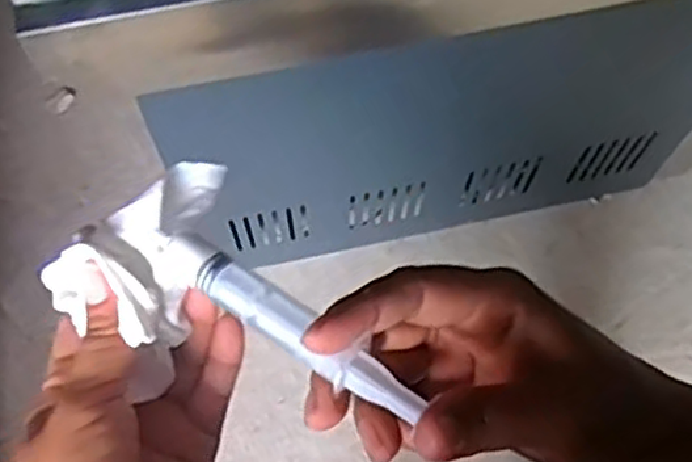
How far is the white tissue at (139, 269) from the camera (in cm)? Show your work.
Opposite edges: (53, 309), (226, 167)
Real size ≈ 8.8 cm
Apparent size = sqrt((226 - 53)^2 + (309 - 167)^2) = 224 px
Focal length ≈ 880 px
Distance = focal length * real size / apparent size = 880 * 8.8 / 224 = 34.6 cm
